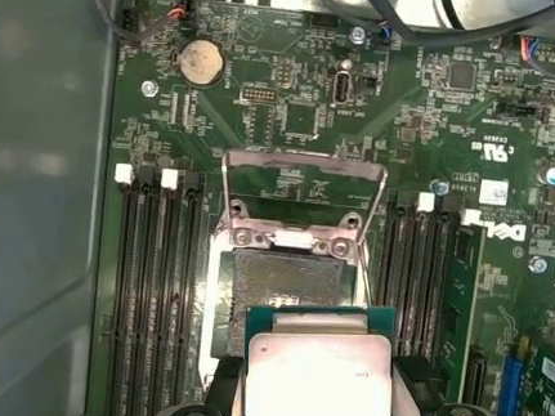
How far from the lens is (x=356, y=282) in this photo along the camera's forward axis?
249mm

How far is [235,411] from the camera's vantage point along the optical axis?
0.126 meters

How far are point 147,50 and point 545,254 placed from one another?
0.217 meters

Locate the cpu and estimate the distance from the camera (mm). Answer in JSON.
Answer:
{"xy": [317, 399], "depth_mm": 154}

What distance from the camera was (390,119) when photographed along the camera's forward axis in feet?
0.796

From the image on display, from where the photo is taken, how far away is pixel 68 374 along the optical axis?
24.7 centimetres

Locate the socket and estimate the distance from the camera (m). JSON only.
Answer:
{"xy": [287, 285], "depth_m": 0.247}

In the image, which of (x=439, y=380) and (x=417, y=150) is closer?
(x=439, y=380)

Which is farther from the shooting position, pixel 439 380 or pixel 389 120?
pixel 389 120

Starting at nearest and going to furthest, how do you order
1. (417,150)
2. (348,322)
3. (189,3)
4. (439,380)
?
(439,380) < (348,322) < (189,3) < (417,150)

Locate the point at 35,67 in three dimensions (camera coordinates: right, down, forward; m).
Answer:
(-0.081, -0.047, 0.170)

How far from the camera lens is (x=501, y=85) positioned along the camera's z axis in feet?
0.789

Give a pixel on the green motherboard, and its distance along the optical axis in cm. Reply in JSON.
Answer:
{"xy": [304, 83], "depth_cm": 24.1}

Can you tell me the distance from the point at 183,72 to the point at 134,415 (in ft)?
0.553

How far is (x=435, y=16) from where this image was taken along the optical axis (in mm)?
248

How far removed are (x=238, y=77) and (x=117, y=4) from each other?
0.065m

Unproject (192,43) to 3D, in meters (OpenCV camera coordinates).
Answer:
(-0.039, -0.077, 0.234)

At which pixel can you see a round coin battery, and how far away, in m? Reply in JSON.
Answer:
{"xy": [201, 59], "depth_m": 0.235}

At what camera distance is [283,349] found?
154mm

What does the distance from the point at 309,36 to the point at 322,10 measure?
2.1 centimetres

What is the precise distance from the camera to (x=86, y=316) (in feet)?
0.824
